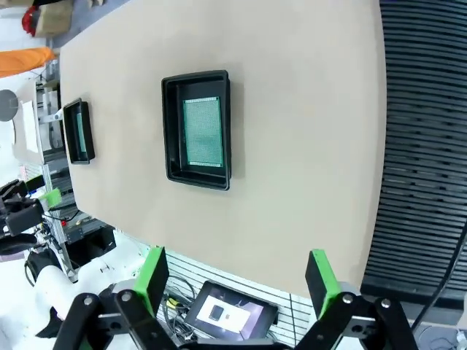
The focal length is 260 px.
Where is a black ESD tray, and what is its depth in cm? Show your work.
Pixel: (195, 98)
Endpoints: (195, 73), (197, 185)
Size in the image = sqrt((197 - 195)^2 + (185 - 73)^2) = 112 px
True size: about 19.1 cm
Distance from the camera = focal length * true size / size in the image = 260 * 19.1 / 112 = 44.3 cm
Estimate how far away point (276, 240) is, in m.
0.43
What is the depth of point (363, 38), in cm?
27.1
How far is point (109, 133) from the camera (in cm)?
61.0
